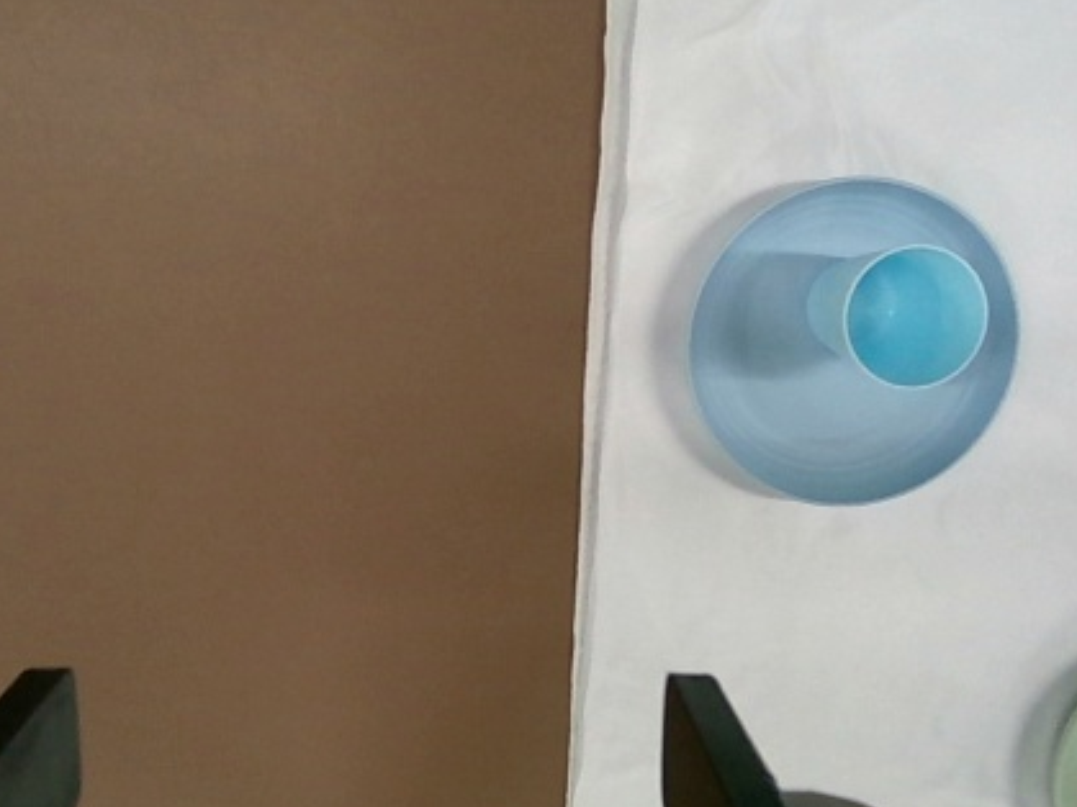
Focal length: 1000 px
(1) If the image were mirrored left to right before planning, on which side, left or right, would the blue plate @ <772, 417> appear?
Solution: left
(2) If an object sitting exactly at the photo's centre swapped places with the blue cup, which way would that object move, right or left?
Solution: right
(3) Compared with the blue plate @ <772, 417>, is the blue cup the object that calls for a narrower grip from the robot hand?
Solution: yes
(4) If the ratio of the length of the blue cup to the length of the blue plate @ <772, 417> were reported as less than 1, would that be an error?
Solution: no
